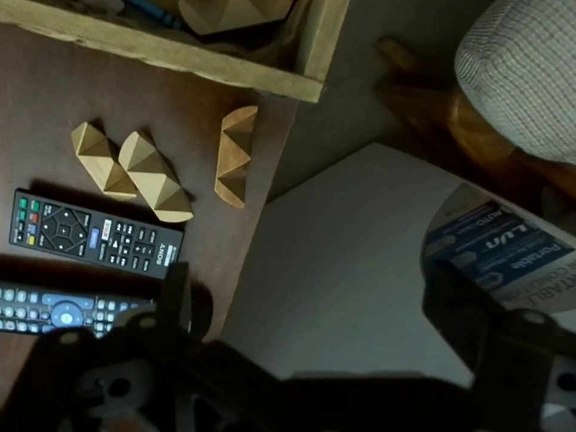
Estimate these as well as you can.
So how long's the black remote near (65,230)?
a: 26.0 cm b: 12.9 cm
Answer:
b
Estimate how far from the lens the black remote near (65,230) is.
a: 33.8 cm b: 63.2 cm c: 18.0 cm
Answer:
a
